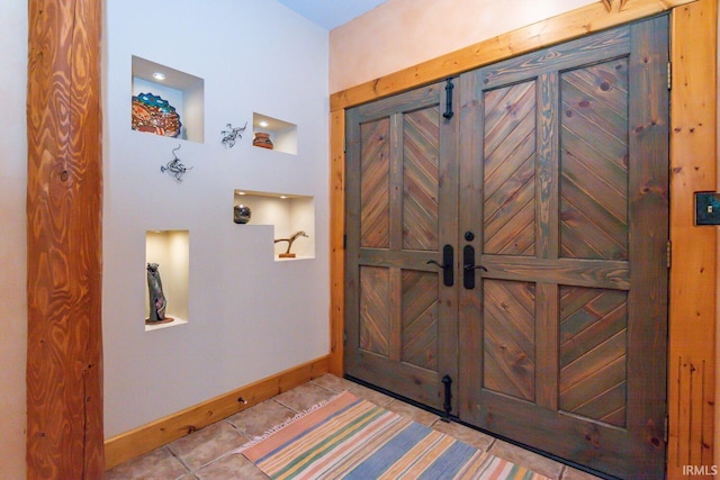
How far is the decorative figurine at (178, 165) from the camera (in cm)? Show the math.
Opposite edges: (181, 144), (161, 172)
True size ~ 20.0 cm
Size in pixels = sqrt((181 - 161)**2 + (172 - 144)**2) = 34 px
Focal length ~ 330 px
Distance = focal length * true size / size in pixels = 330 * 20.0 / 34 = 194.1 cm
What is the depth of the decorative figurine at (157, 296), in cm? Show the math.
Opposite edges: (156, 263), (157, 323)
True size ~ 36.1 cm
Size in pixels = sqrt((157 - 156)**2 + (323 - 263)**2) = 60 px
Distance = focal length * true size / size in pixels = 330 * 36.1 / 60 = 198.6 cm
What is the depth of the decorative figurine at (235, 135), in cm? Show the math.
Opposite edges: (246, 122), (227, 148)
True size ~ 21.4 cm
Size in pixels = sqrt((246 - 227)**2 + (148 - 122)**2) = 32 px
Distance = focal length * true size / size in pixels = 330 * 21.4 / 32 = 220.7 cm
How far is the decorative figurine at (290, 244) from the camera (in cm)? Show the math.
Opposite edges: (274, 243), (305, 232)
True size ~ 27.5 cm
Size in pixels = sqrt((305 - 274)**2 + (243 - 232)**2) = 33 px
Distance = focal length * true size / size in pixels = 330 * 27.5 / 33 = 275.0 cm
